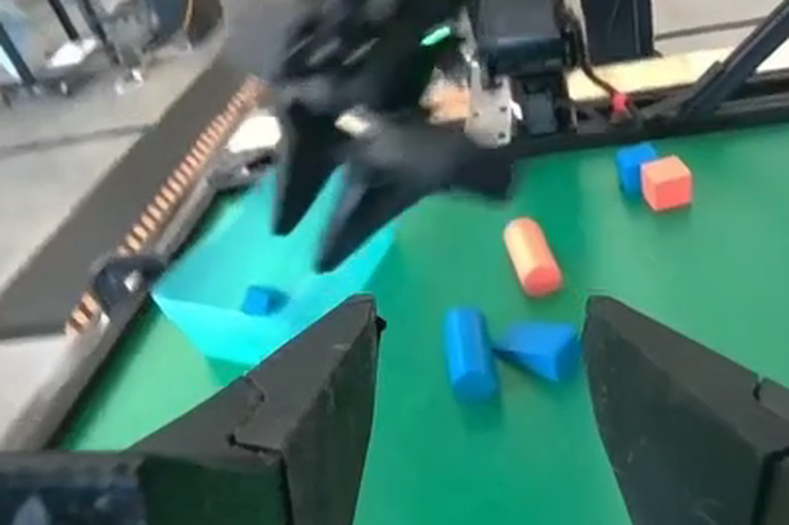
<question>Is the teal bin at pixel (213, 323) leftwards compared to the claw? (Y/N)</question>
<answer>Y.</answer>
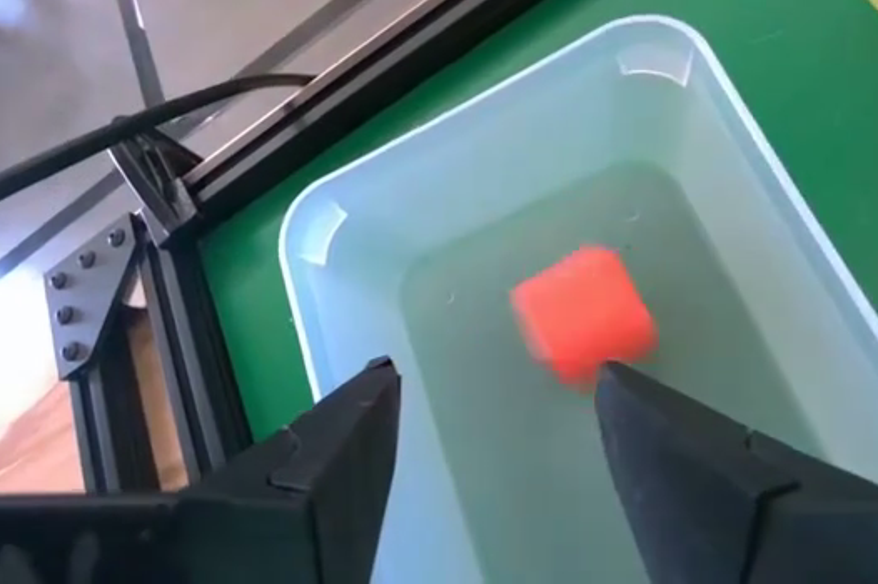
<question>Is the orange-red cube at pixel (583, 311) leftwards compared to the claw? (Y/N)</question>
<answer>N.</answer>
